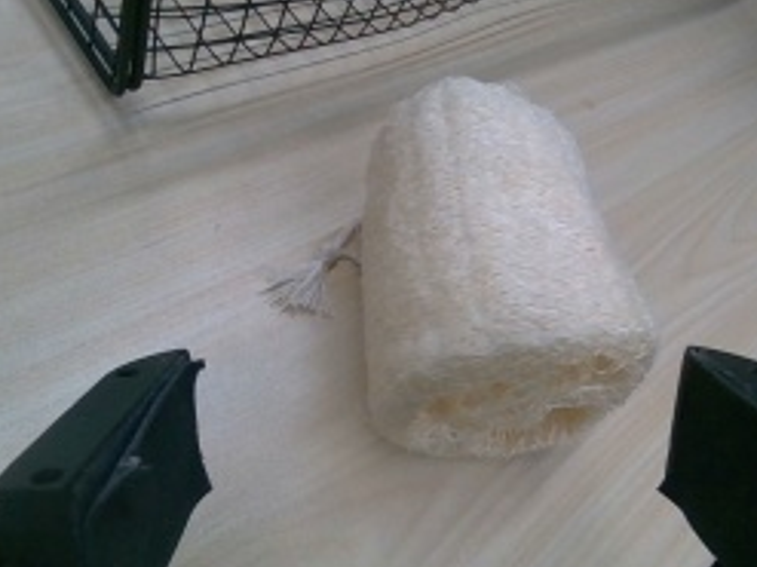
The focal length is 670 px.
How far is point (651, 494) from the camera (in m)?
0.203
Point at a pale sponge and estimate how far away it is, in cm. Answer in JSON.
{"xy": [507, 320], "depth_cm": 13.0}
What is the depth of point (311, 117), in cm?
21.4
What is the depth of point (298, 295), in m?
0.184
